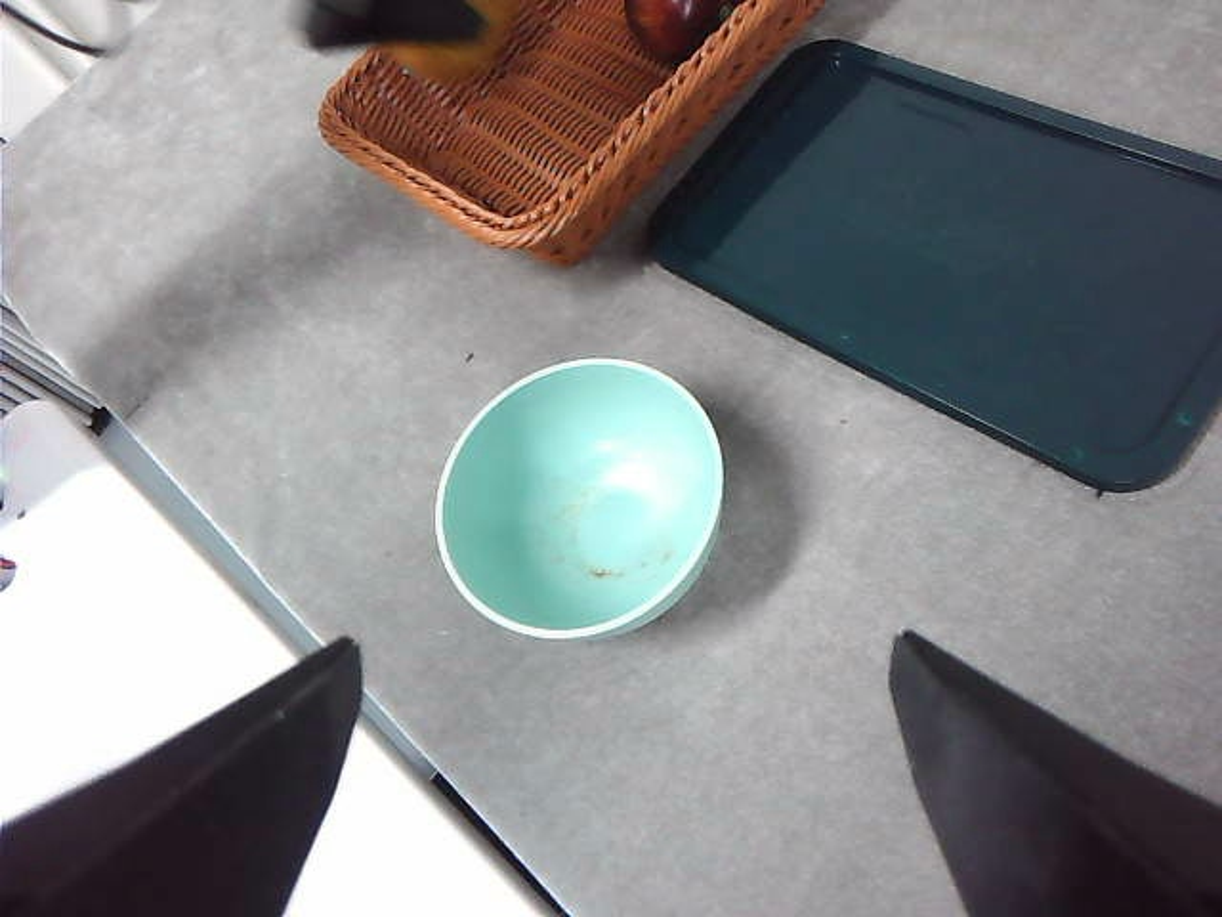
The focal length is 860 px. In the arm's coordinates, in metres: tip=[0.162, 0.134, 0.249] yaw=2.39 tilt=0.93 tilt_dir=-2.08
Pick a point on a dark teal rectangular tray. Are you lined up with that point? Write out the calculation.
Dark teal rectangular tray: pixel (1007, 256)
Going straight down, the gripper lands at: (815, 839)
Error right in the picture ≈ 0.111 m
Error up in the picture ≈ 0.236 m
Picture right, in the arm's axes = (cos(yaw), sin(yaw)) = (cos(2.39), sin(2.39)) = (-0.731, 0.683)
Picture up, in the arm's axes = (-sin(yaw), cos(yaw)) = (-0.683, -0.731)
Move = error right * picture right + error up * picture up = 0.111 * (-0.731, 0.683) + 0.236 * (-0.683, -0.731) = (-0.242, -0.097) m
New position = tip + move = (0.162, 0.134) + (-0.242, -0.097) = (-0.080, 0.037) m
Distance to move = sqrt((-0.242)^2 + (-0.097)^2) = 0.261 m
Lined up (within 0.02 m)? 0.261 >= 0.02, so no
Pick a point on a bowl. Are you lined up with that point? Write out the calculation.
Bowl: pixel (579, 495)
Going straight down, the gripper lands at: (815, 839)
Error right in the picture ≈ -0.092 m
Error up in the picture ≈ 0.147 m
Picture right, in the arm's axes = (cos(yaw), sin(yaw)) = (cos(2.39), sin(2.39)) = (-0.731, 0.683)
Picture up, in the arm's axes = (-sin(yaw), cos(yaw)) = (-0.683, -0.731)
Move = error right * picture right + error up * picture up = -0.092 * (-0.731, 0.683) + 0.147 * (-0.683, -0.731) = (-0.033, -0.170) m
New position = tip + move = (0.162, 0.134) + (-0.033, -0.170) = (0.129, -0.036) m
Distance to move = sqrt((-0.033)^2 + (-0.170)^2) = 0.173 m
Lined up (within 0.02 m)? 0.173 >= 0.02, so no
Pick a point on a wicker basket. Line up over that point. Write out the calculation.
Wicker basket: pixel (531, 151)
Going straight down, the gripper lands at: (815, 839)
Error right in the picture ≈ -0.119 m
Error up in the picture ≈ 0.360 m
Picture right, in the arm's axes = (cos(yaw), sin(yaw)) = (cos(2.39), sin(2.39)) = (-0.731, 0.683)
Picture up, in the arm's axes = (-sin(yaw), cos(yaw)) = (-0.683, -0.731)
Move = error right * picture right + error up * picture up = -0.119 * (-0.731, 0.683) + 0.360 * (-0.683, -0.731) = (-0.159, -0.344) m
New position = tip + move = (0.162, 0.134) + (-0.159, -0.344) = (0.003, -0.210) m
Distance to move = sqrt((-0.159)^2 + (-0.344)^2) = 0.379 m
Lined up to begin with (within 0.02 m)? 0.379 >= 0.02, so no
